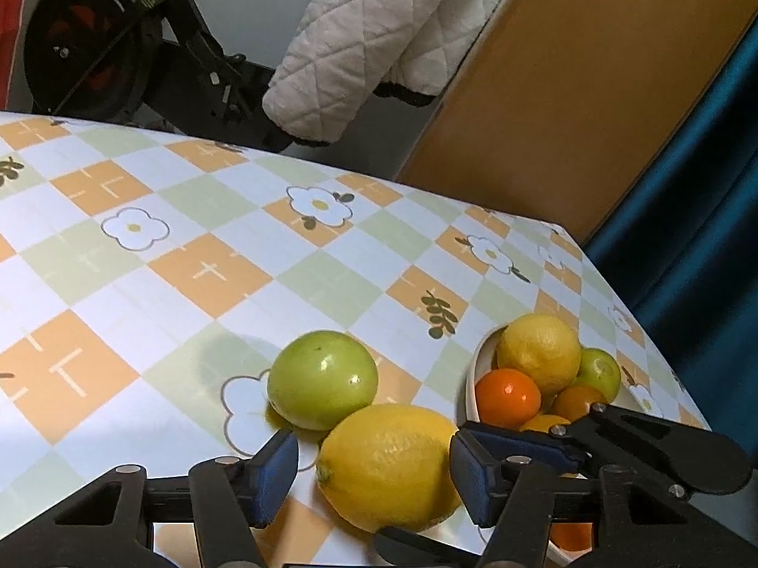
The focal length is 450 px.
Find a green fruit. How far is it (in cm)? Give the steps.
Pixel: (323, 378)
Edges: (274, 409), (366, 349)
Size in pixels = √((366 − 274)² + (409 − 349)²) = 110 px
Actual size ≈ 4.8 cm
Distance = focal length × actual size / size in pixels = 450 × 4.8 / 110 = 19.6 cm
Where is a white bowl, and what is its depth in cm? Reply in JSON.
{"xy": [484, 357], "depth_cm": 27.7}
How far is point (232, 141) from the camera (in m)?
0.923
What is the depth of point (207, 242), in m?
0.267
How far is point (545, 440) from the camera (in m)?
0.184
